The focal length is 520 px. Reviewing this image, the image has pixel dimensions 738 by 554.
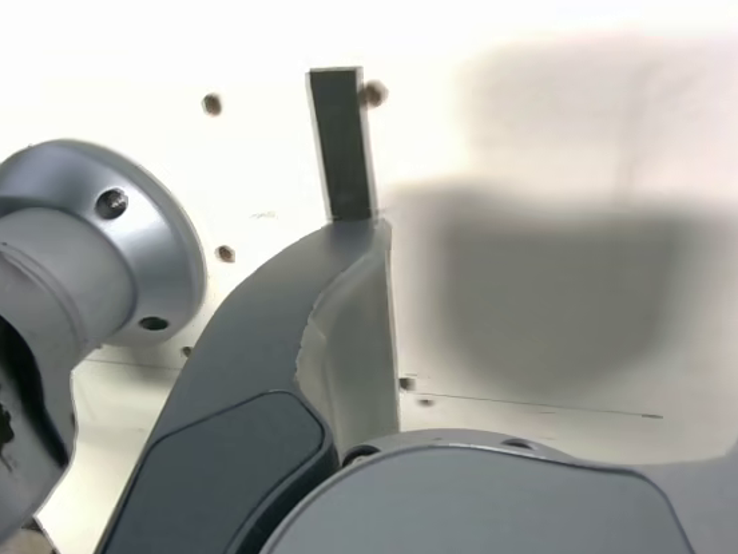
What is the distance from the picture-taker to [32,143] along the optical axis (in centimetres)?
23.4

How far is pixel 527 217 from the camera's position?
19.6 cm

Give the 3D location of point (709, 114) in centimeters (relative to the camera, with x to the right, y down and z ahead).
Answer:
(11.0, -5.2, 16.4)

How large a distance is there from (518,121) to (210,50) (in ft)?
0.379

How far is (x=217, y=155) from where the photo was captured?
214mm

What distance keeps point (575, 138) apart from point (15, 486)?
0.224 metres

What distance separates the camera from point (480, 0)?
0.538 feet

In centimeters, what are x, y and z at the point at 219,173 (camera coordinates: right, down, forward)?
(-6.2, -4.3, 21.8)

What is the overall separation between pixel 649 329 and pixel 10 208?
266mm

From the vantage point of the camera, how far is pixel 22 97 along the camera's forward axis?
22.3cm

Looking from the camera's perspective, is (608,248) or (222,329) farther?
(608,248)

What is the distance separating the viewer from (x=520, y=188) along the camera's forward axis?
0.626 feet

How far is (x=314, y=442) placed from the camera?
0.067 meters

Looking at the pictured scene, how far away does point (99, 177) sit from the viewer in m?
0.218

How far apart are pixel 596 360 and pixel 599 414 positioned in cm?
3.1

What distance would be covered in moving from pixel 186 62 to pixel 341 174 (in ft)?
0.236

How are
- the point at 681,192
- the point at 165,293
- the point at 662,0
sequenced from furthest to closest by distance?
the point at 165,293 → the point at 681,192 → the point at 662,0

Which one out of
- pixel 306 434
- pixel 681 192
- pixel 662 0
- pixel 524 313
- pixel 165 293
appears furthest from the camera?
pixel 165 293

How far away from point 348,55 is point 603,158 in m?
0.096

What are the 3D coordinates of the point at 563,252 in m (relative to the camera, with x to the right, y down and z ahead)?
(0.075, -0.010, 0.199)

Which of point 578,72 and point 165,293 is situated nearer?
point 578,72

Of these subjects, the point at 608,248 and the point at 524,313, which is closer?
the point at 608,248

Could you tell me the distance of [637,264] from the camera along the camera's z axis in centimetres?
19.5
